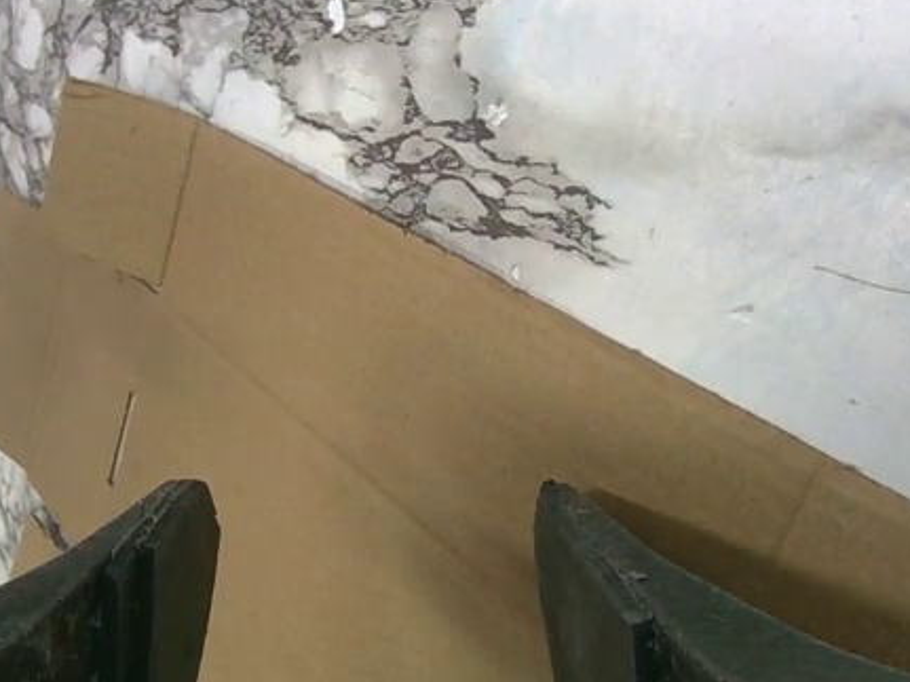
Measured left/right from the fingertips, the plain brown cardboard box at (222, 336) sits 3.9 centimeters left.
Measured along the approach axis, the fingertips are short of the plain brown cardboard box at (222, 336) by 7.3 centimeters.
